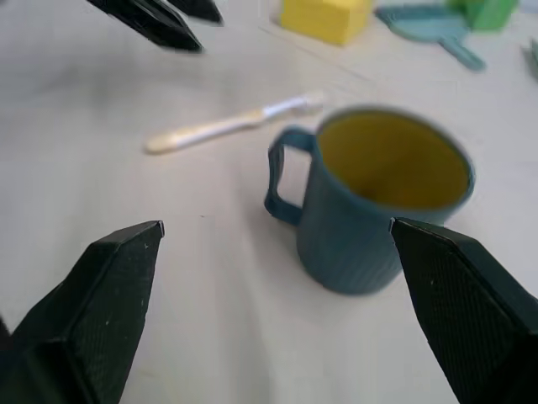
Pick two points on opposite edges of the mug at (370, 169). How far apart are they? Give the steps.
Real size ≈ 11.0 cm
Edges: (297, 249), (420, 117)
Apparent size = √((420 − 297)² + (249 − 117)²) = 180 px
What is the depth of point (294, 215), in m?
0.222
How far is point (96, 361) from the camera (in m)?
0.061
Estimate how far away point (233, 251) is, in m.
0.226
